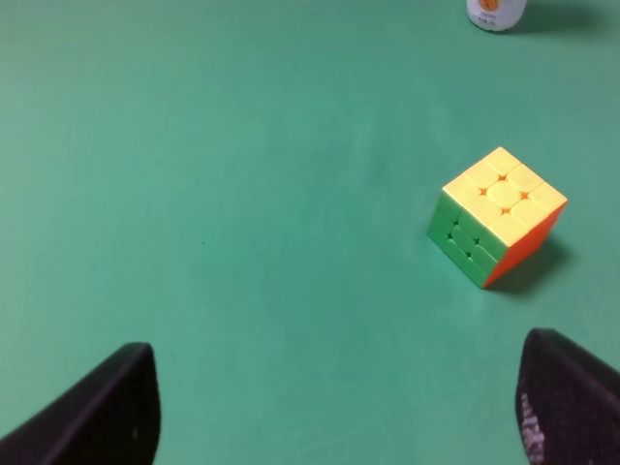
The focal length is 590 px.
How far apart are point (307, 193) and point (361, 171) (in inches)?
1.64

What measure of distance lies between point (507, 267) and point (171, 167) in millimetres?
232

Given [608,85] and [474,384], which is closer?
[474,384]

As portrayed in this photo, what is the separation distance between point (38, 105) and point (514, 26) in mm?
375

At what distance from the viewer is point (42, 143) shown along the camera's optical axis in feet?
1.386

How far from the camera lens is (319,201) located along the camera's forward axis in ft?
1.300

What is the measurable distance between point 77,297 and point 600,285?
0.314m

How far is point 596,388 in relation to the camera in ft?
0.286

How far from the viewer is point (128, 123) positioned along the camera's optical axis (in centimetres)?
43.3

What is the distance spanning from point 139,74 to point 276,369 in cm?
26.4

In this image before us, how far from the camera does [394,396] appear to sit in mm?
319

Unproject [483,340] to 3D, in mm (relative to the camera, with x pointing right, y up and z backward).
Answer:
(100, -64, -339)

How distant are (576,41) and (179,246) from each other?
13.76 inches

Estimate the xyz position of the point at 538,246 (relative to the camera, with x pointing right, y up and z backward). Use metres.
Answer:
(0.143, -0.011, -0.370)

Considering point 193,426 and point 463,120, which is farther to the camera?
point 463,120

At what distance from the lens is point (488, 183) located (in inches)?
13.18

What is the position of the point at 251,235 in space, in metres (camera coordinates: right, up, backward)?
(-0.037, -0.005, -0.380)

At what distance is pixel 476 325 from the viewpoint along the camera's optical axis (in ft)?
1.132

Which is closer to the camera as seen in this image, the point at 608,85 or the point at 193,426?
the point at 193,426

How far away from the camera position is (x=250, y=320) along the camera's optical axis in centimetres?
34.5

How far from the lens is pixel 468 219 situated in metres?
0.331
